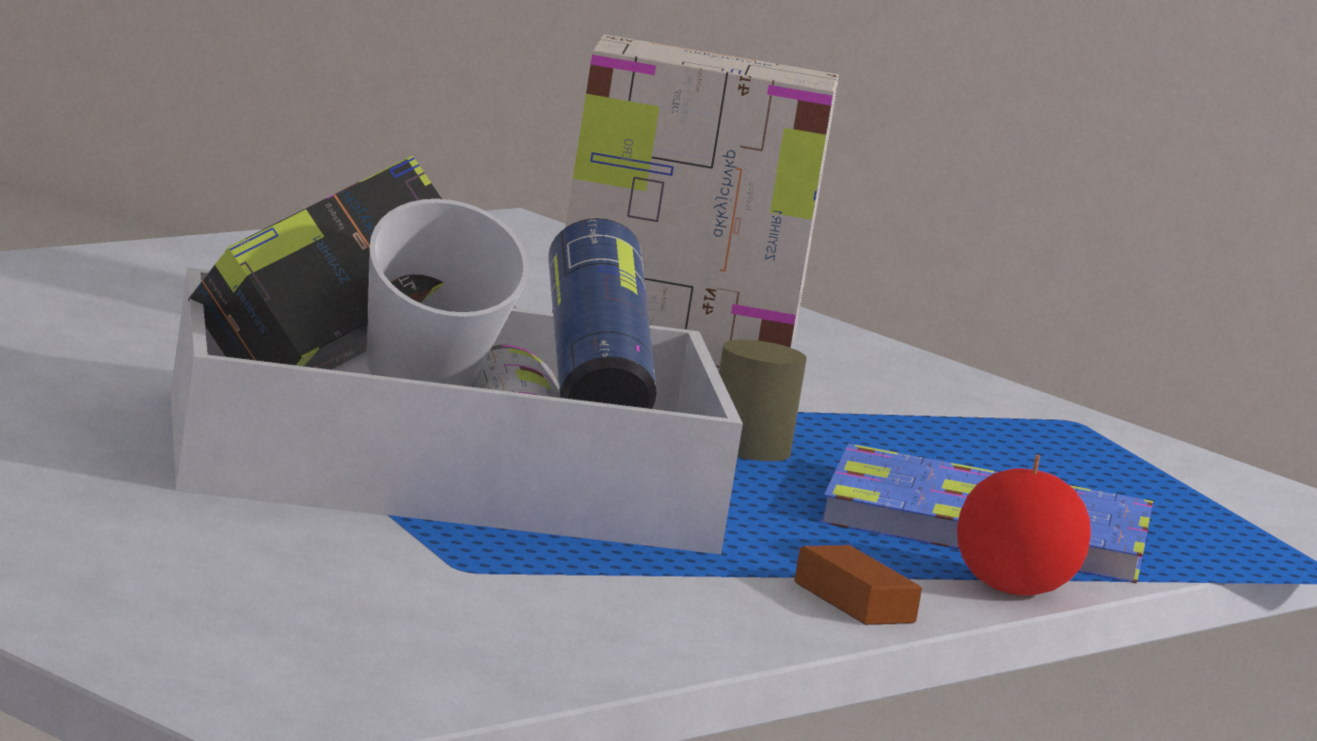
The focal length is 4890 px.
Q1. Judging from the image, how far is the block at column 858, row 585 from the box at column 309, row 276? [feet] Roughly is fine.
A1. 1

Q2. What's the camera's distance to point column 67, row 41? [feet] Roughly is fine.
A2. 22

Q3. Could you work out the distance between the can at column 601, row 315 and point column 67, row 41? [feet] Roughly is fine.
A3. 14

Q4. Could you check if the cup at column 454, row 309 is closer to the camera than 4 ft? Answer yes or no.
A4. no

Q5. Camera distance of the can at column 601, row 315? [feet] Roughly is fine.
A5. 9

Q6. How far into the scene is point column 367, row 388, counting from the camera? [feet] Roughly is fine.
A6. 9

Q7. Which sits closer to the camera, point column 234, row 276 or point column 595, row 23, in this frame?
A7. point column 234, row 276

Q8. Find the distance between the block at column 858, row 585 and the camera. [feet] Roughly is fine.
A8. 9

